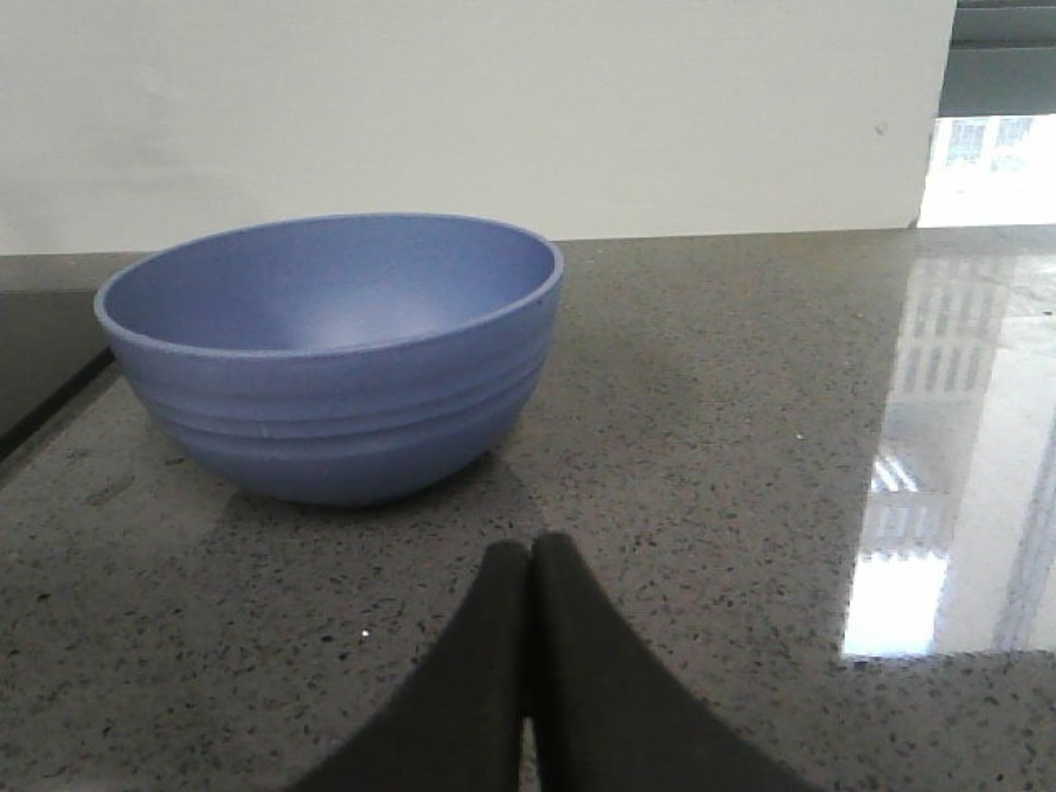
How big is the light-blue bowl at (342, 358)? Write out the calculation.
Real size ~ 12.2 cm
Edge pixels: (119, 359), (543, 359)
Apparent size = 543 - 119 = 424 px
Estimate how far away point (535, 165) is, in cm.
56.3
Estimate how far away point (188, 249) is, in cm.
30.5
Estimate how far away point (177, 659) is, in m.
0.213
